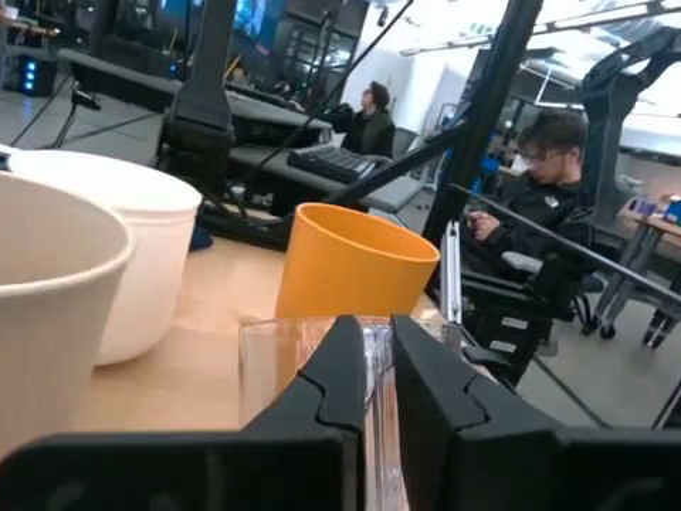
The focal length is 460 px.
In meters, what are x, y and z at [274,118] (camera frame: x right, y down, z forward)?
(-0.153, -0.315, 1.056)

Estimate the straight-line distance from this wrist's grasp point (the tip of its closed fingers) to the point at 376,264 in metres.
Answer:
0.09

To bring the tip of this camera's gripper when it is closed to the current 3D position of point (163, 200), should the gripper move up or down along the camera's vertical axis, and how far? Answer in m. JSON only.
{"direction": "up", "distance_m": 0.045}

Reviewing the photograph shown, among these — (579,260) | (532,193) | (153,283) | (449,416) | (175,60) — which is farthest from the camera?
(532,193)

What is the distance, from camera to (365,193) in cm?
62.8

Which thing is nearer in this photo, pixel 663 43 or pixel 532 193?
pixel 663 43

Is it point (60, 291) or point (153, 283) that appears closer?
point (60, 291)

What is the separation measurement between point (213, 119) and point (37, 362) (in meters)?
0.52

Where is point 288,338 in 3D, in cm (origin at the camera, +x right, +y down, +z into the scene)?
(-1.4, 2.3, 12.4)

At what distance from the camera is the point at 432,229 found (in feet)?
2.14

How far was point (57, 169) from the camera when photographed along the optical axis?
0.21 metres

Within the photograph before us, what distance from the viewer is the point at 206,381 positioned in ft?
0.79

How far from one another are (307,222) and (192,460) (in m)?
0.17

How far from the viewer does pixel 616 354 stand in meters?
3.54

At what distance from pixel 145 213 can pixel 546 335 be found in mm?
705

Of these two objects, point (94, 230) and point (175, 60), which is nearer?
point (94, 230)

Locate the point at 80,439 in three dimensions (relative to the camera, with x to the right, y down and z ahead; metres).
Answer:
(-0.020, 0.014, 0.035)

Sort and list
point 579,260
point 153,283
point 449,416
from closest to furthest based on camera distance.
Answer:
point 449,416
point 153,283
point 579,260

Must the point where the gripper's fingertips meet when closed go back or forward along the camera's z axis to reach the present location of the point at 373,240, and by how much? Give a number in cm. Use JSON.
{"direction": "forward", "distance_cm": 14.9}

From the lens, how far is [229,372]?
0.25 meters

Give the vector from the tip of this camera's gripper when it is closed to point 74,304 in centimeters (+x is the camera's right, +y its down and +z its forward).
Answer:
(-6.6, -1.0, -1.2)

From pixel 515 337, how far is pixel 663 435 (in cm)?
74.6

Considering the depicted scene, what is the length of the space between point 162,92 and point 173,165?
1.415 feet

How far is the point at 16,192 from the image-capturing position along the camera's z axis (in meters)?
0.12

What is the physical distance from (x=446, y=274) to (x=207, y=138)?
1.149 ft

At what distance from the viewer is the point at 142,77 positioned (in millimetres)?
964

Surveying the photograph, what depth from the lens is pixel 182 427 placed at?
0.20 meters
